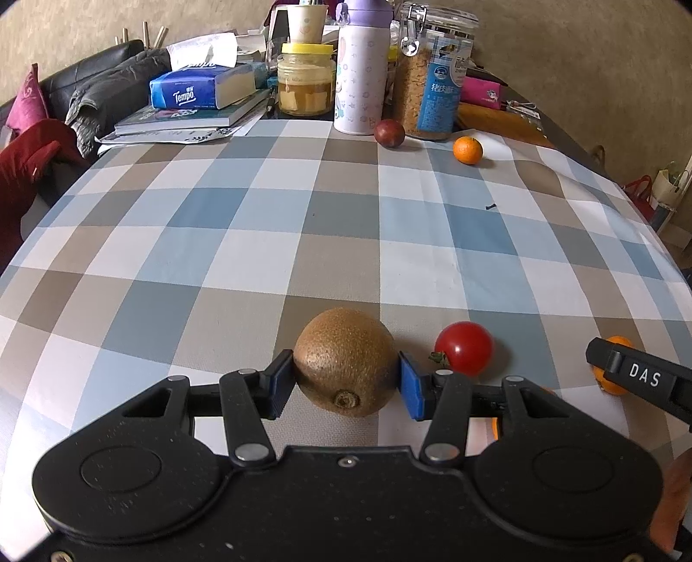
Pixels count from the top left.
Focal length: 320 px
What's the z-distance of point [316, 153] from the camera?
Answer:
35 cm
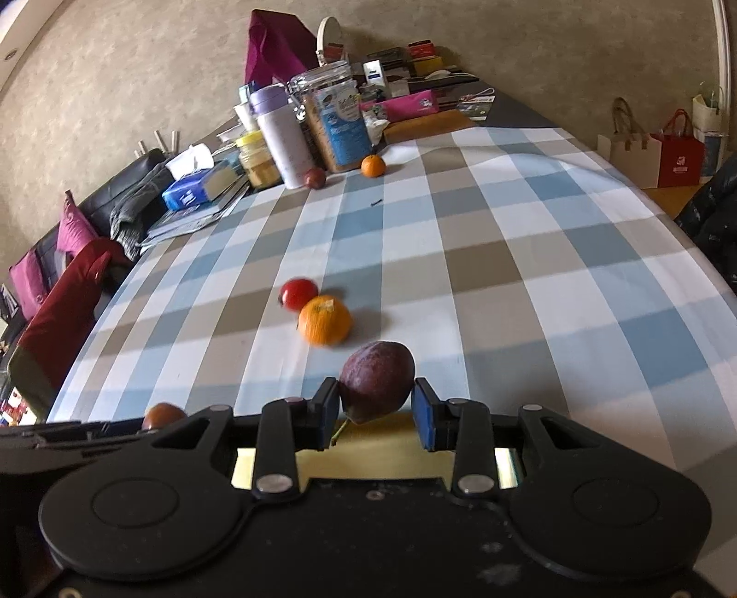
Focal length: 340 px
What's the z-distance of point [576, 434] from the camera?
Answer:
7 cm
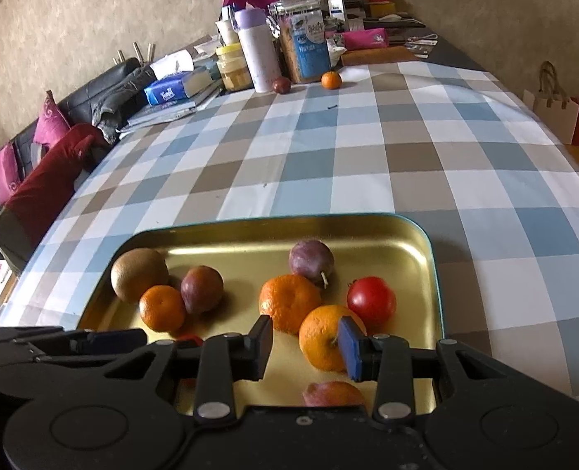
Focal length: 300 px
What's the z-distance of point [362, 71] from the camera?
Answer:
54 cm
